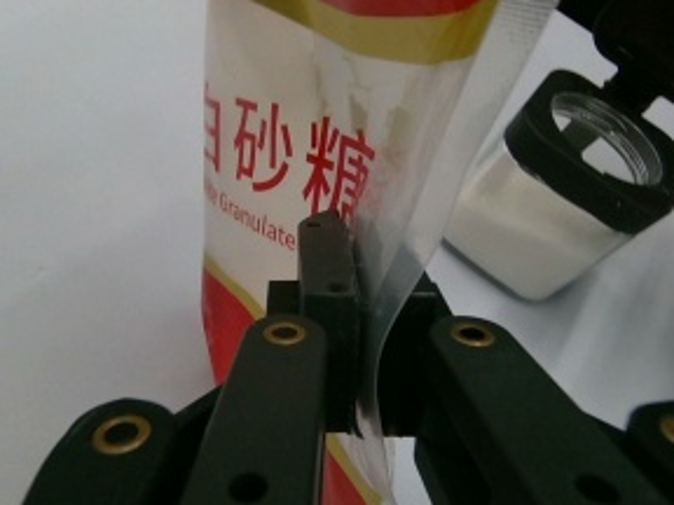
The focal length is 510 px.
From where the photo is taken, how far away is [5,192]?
0.203 metres

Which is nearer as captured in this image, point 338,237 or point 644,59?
point 338,237

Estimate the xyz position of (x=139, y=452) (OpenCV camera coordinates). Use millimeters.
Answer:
(-22, 22, 55)

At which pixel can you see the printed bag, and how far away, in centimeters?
(291,143), 12.8 centimeters

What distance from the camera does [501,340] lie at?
0.076 m

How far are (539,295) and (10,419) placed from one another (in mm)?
236

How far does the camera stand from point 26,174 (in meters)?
0.211

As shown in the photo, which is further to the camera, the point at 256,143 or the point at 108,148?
the point at 108,148

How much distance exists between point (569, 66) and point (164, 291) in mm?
400

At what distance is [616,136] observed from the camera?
25.6cm

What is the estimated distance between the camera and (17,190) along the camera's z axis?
8.07 inches

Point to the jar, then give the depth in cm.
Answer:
[558, 202], 22.3 cm

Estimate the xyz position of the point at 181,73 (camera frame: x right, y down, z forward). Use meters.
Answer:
(-0.089, -0.102, 0.280)

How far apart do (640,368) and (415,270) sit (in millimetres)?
259

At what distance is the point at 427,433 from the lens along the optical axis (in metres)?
0.082

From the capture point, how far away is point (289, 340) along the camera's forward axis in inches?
2.93

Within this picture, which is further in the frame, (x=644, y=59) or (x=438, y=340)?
(x=644, y=59)

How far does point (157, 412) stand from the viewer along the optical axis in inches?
2.42

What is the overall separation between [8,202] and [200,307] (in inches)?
3.61
